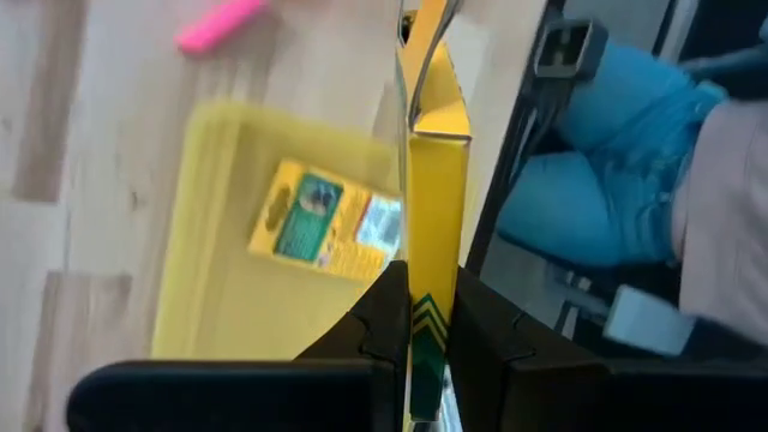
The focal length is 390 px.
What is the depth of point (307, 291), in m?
0.318
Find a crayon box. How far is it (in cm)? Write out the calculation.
Location: (435, 180)
Edge pixels: (405, 211), (463, 209)
Apparent span = sqrt((463 - 405)**2 + (211 - 209)**2) = 58 px
Physical span ~ 1.1 cm
Depth = focal length * physical span / apparent span = 390 * 1.1 / 58 = 7.4 cm
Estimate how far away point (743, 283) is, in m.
0.554
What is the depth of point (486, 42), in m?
0.329
